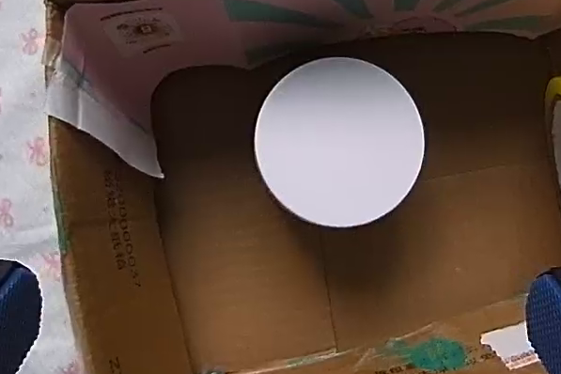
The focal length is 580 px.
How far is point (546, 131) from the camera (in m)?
0.27
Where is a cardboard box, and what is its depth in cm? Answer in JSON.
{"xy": [236, 333], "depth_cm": 26.4}
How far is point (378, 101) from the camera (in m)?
0.23
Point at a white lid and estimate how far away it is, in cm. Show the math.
Pixel: (340, 142)
Edge pixels: (255, 142), (424, 142)
Size in the image = 424 − 255 = 169 px
Actual size ≈ 6.8 cm
Depth = focal length × actual size / size in the image = 580 × 6.8 / 169 = 23.3 cm
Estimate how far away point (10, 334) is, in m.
0.10
